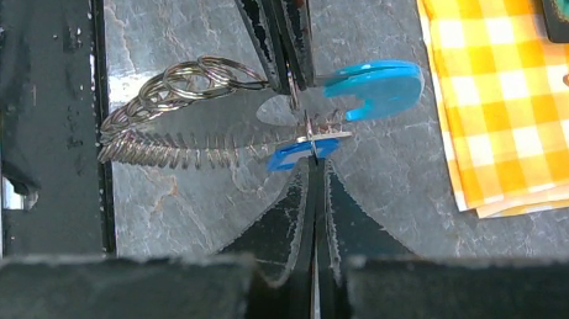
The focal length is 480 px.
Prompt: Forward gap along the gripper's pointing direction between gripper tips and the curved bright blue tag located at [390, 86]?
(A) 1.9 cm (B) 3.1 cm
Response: (B) 3.1 cm

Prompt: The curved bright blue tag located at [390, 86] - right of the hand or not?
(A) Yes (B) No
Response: (A) Yes

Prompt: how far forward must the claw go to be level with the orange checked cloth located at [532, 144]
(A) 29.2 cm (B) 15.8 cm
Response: (B) 15.8 cm

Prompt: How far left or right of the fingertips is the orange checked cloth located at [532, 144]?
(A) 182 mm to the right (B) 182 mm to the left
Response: (A) 182 mm to the right

